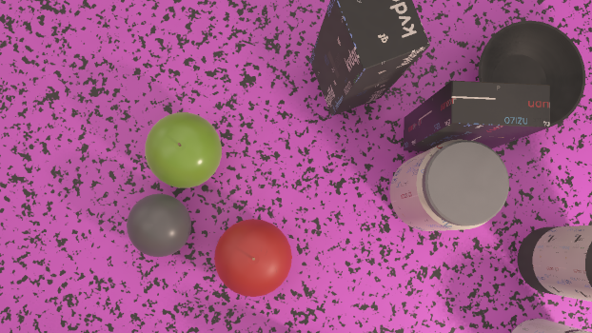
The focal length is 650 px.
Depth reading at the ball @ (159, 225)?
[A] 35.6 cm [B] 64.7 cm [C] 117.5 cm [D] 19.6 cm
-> B
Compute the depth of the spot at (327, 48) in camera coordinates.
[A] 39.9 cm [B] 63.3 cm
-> B
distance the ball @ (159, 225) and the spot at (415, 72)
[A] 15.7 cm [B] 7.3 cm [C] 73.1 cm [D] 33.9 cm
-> D
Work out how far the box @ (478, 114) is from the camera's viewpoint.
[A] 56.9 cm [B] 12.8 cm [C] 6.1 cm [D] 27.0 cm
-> A
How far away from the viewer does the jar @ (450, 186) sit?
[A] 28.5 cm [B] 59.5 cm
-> B
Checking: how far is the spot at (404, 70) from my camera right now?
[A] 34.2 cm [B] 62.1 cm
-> B
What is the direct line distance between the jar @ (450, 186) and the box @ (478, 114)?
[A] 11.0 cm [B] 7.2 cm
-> B
